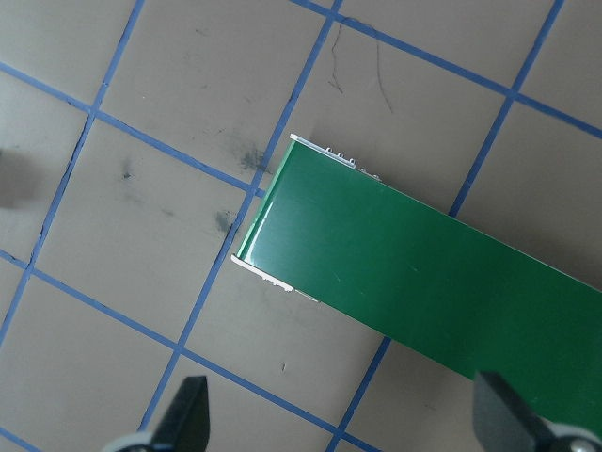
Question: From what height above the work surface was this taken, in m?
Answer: 0.56 m.

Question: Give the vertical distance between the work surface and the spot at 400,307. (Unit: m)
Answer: 0.07 m.

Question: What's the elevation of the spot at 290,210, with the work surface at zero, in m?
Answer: 0.07 m.

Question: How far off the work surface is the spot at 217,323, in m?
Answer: 0.00 m.

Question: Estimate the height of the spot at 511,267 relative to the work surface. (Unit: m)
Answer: 0.07 m.

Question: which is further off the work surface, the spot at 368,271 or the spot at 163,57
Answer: The spot at 368,271.

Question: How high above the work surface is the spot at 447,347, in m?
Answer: 0.07 m.

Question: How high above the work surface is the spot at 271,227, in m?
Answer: 0.07 m.

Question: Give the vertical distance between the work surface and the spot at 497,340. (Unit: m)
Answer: 0.07 m.

